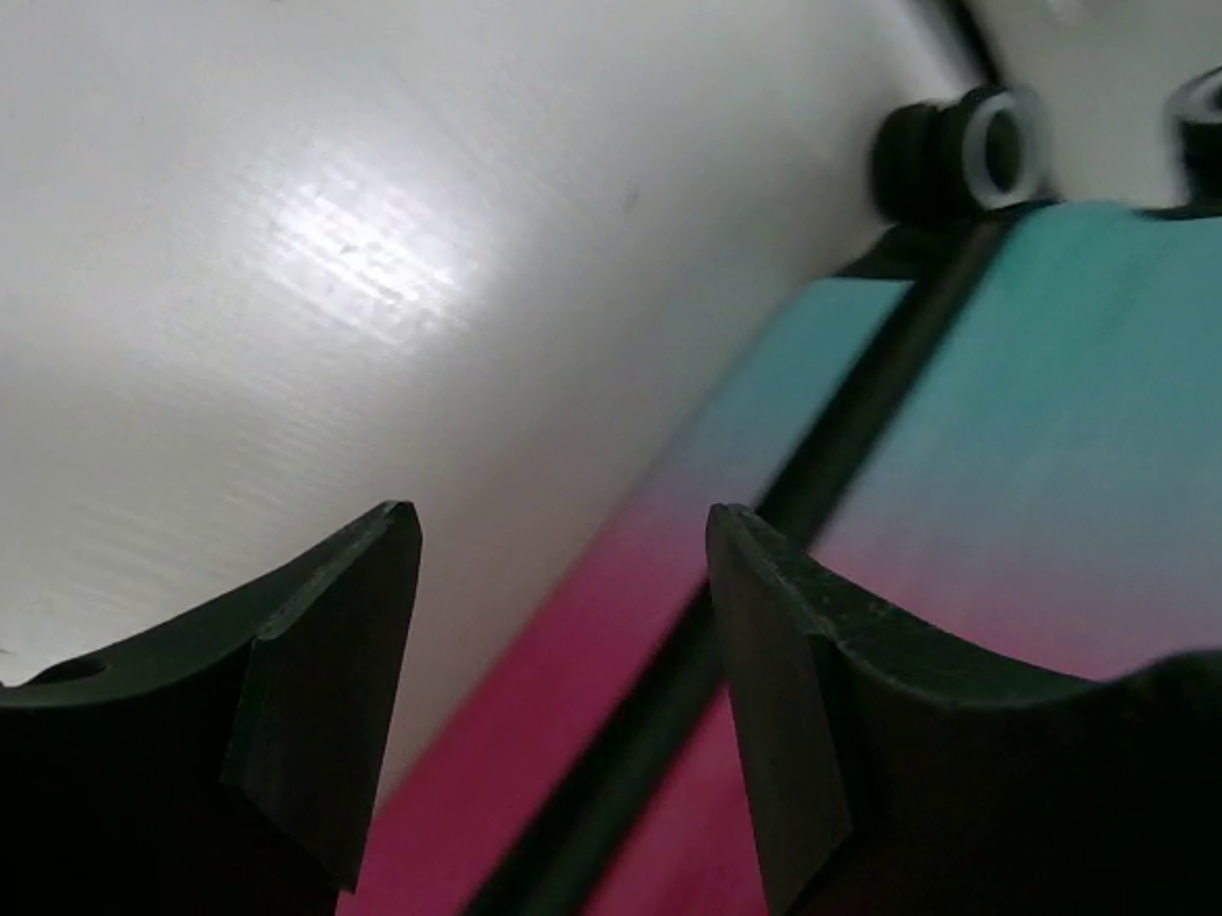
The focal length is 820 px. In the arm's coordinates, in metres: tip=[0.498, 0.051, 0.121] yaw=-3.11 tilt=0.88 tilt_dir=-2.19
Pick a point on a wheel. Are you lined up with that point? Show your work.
Wheel: at (946, 165)
Going straight down, the gripper lands at: (348, 417)
Gap right in the image ≈ 0.236 m
Gap up in the image ≈ 0.079 m
Image right, in the arm's axes = (cos(yaw), sin(yaw)) = (cos(-3.11), sin(-3.11)) = (-1.000, -0.032)
Image up, in the arm's axes = (-sin(yaw), cos(yaw)) = (0.032, -1.000)
Move = gap right * image right + gap up * image up = 0.236 * (-1.000, -0.032) + 0.079 * (0.032, -1.000) = (-0.233, -0.087) m
Target = tip + move = (0.498, 0.051) + (-0.233, -0.087) = (0.265, -0.036) m
Length of the move = sqrt((-0.233)^2 + (-0.087)^2) = 0.249 m
Lined up (within 0.02 m)? 0.249 >= 0.02, so no
